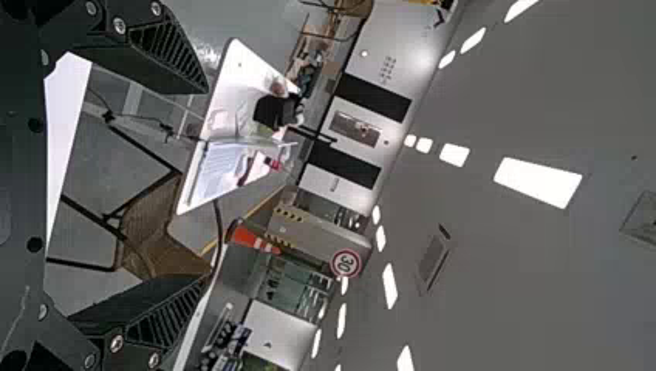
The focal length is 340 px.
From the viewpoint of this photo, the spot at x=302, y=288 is 9703 millimeters away.
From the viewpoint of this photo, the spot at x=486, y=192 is 3628 millimeters away.
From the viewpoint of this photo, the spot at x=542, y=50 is 3708 millimeters away.
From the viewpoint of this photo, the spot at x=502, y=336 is 2498 millimeters away.
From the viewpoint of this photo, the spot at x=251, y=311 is 9592 millimeters away.
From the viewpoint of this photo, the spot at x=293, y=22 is 3859 millimeters away.
